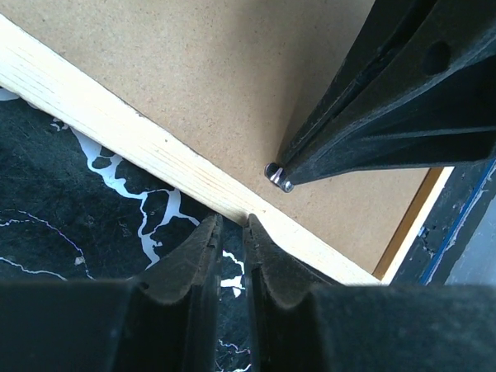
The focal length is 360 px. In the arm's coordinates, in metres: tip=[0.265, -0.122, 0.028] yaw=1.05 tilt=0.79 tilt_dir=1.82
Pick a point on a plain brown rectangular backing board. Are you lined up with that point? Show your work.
Plain brown rectangular backing board: pixel (217, 50)
Where the gripper would land if lowered vertically: (230, 219)
Gap right in the image ~ -0.001 m
Gap up in the image ~ 0.066 m
Image right, in the arm's axes = (cos(yaw), sin(yaw)) = (cos(1.05), sin(1.05)) = (0.498, 0.867)
Image up, in the arm's axes = (-sin(yaw), cos(yaw)) = (-0.867, 0.498)
Move = gap right * image right + gap up * image up = -0.001 * (0.498, 0.867) + 0.066 * (-0.867, 0.498) = (-0.058, 0.032) m
New position = tip + move = (0.265, -0.122) + (-0.058, 0.032) = (0.207, -0.090) m
Length of the move = sqrt((-0.058)**2 + 0.032**2) = 0.066 m
Lined up (within 0.02 m)? 0.066 >= 0.02, so no
